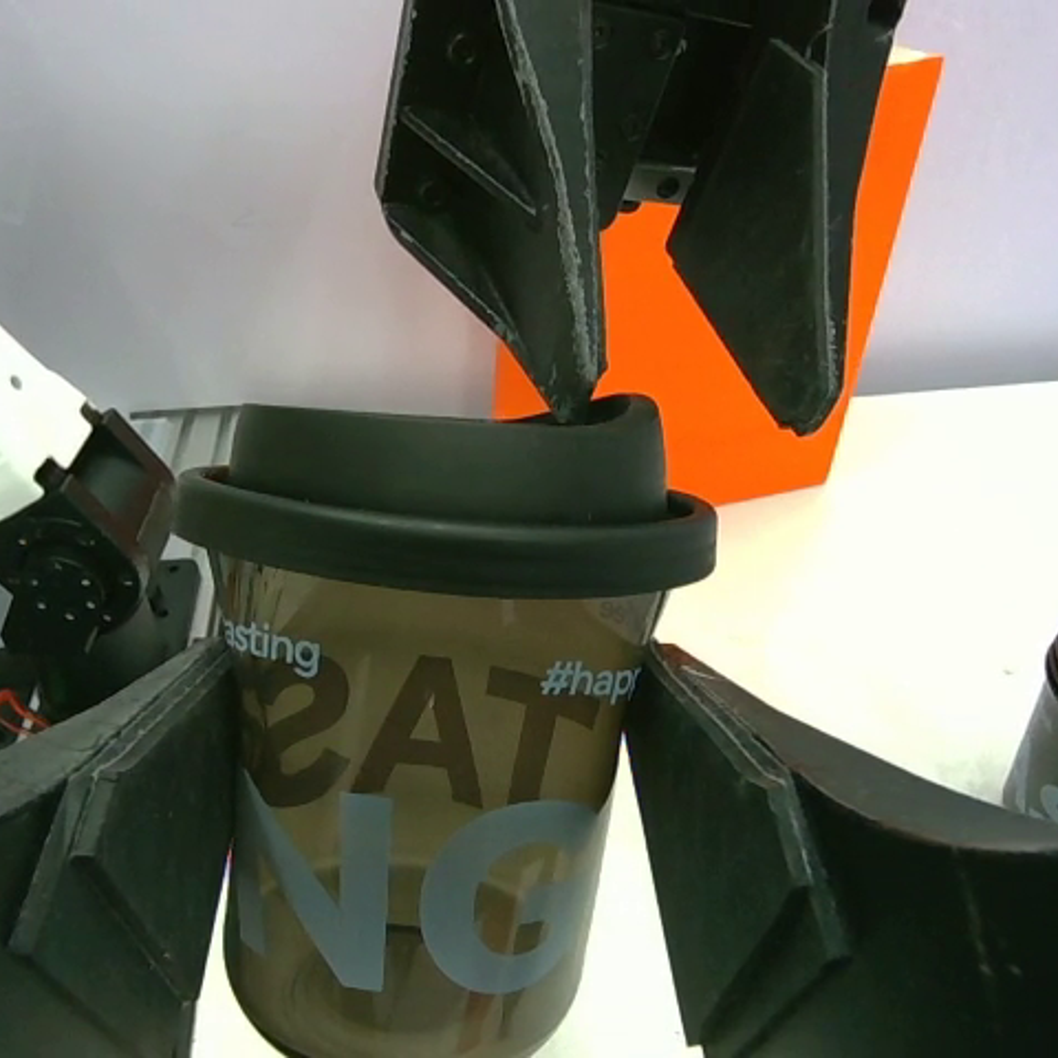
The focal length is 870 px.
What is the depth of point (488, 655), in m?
0.113
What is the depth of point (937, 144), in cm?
61.5
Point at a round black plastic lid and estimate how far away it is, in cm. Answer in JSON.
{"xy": [532, 508], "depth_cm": 11.3}
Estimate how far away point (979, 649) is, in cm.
47.4
